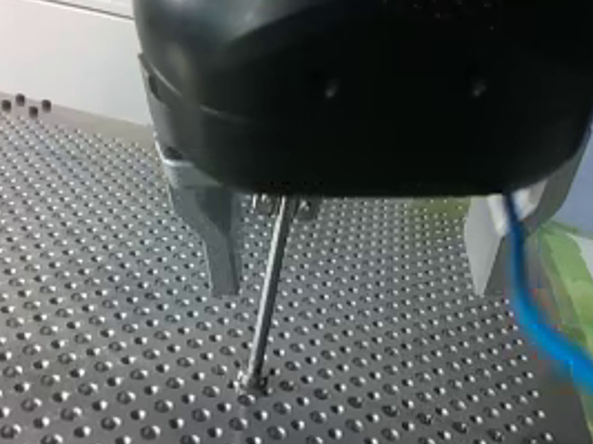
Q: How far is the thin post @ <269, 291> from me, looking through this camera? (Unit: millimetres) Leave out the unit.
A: 353
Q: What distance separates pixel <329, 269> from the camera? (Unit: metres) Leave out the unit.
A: 0.520
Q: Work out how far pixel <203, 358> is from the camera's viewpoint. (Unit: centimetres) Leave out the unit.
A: 39.4
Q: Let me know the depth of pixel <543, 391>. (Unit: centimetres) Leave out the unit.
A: 42.0
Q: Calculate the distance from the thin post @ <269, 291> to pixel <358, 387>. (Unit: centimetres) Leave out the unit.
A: 8.8
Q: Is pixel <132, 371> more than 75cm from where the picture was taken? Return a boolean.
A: False
